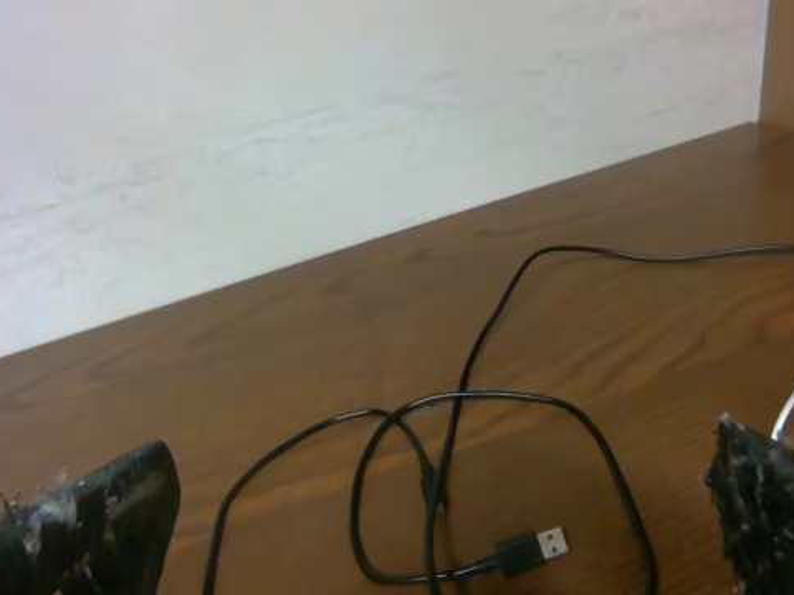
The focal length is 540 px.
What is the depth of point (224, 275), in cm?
59.5
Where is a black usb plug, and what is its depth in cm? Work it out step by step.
Location: (523, 552)
Endpoints: (499, 562), (565, 540)
Size in the image = √((565 − 499)² + (562 − 540)²) = 70 px
Real size ≈ 3.3 cm
Distance = focal length × real size ÷ size in the image = 540 × 3.3 ÷ 70 = 25.5 cm
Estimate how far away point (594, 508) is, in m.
0.27
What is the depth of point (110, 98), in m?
0.49
